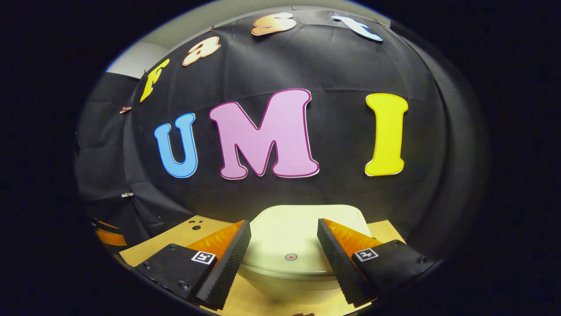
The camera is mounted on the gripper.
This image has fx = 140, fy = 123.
In this picture, how far from the camera is pixel [305, 123] in millimeters?

374 millimeters

the depth at pixel [293, 184] in millimeters?

453 millimeters

How far back from the lens is pixel [238, 170] in millimeters?

469 millimeters

Does pixel [282, 94] appear closer to the camera than pixel [238, 254] in this picture? (yes/no)

No

Which one is less deep in the scene, pixel [205, 244] or pixel [330, 151]?

Pixel [205, 244]

